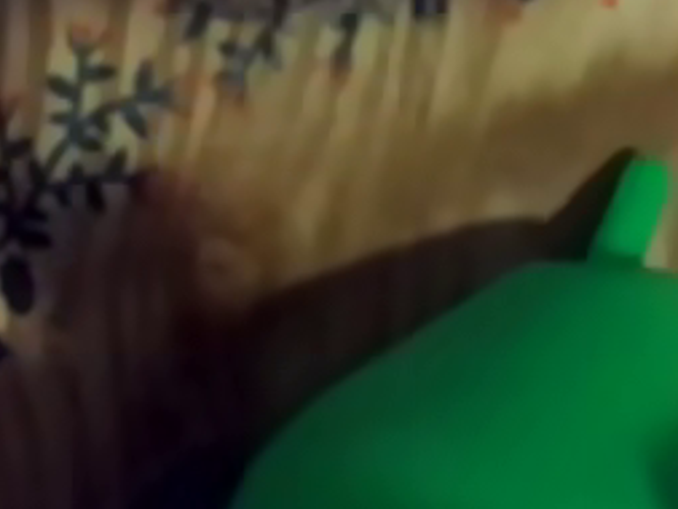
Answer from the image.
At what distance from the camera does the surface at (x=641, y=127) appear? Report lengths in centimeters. 14.6 cm
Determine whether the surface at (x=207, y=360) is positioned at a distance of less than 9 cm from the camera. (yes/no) no
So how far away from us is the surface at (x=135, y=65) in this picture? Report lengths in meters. 0.132 m
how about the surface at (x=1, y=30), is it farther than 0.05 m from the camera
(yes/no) yes
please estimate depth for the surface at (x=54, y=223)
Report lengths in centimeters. 13.5 cm
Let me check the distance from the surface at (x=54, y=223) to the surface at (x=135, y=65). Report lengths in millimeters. 24 mm
